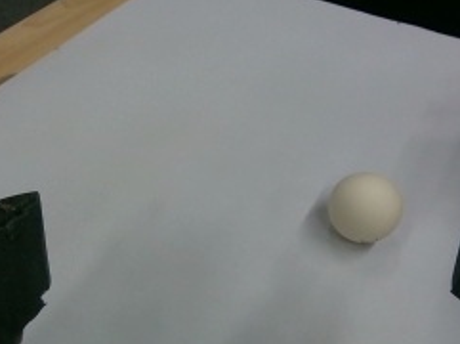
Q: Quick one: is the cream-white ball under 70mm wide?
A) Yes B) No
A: A
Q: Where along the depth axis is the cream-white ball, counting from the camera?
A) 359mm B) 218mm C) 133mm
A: B
